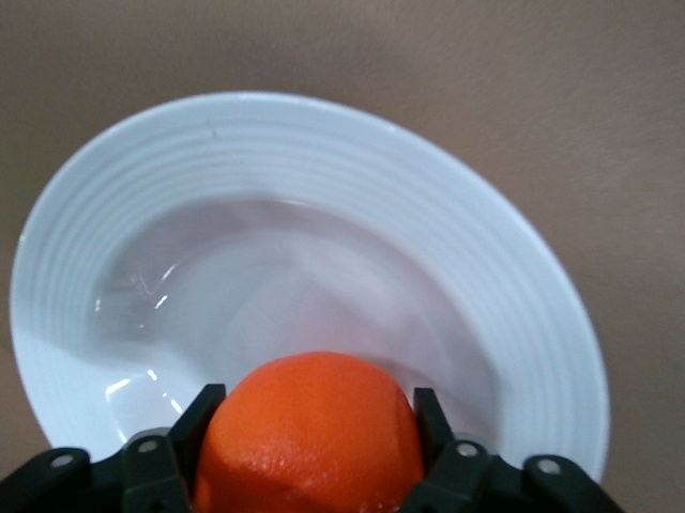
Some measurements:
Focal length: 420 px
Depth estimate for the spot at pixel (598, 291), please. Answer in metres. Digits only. 0.135
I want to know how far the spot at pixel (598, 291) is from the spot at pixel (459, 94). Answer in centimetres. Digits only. 7.8
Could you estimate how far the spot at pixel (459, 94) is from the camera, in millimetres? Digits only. 126
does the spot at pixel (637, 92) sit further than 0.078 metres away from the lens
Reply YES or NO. YES.
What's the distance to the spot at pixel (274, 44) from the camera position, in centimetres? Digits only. 13.3
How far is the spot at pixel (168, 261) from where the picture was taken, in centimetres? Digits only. 16.7
